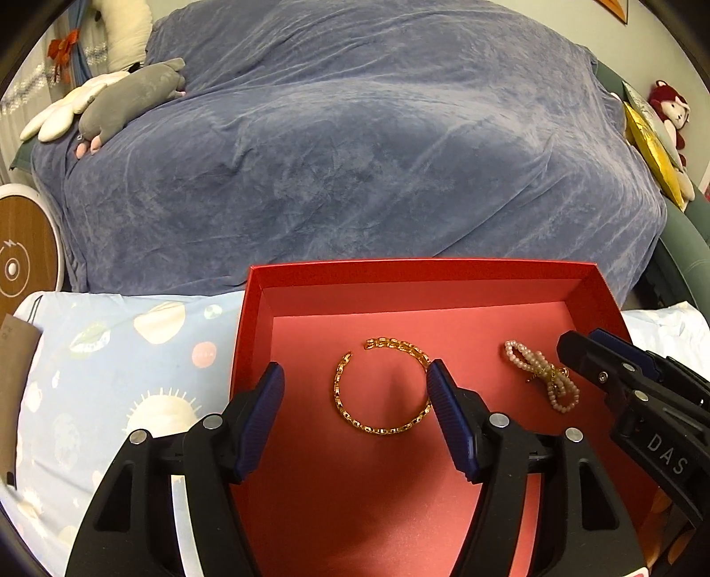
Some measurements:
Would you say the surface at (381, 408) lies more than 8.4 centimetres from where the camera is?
Yes.
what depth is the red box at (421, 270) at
About 15.8 centimetres.
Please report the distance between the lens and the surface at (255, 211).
About 55.8 centimetres.
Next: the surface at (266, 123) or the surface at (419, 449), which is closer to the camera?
The surface at (419, 449).
